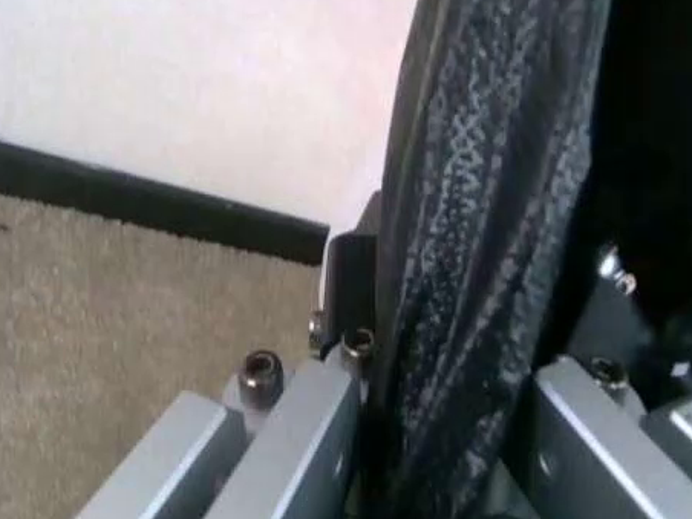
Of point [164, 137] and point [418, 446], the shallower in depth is point [418, 446].
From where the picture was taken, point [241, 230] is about 0.575 metres away.
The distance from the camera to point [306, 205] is 0.574 metres.
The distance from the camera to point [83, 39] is 0.405 metres.
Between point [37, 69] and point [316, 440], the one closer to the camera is point [316, 440].
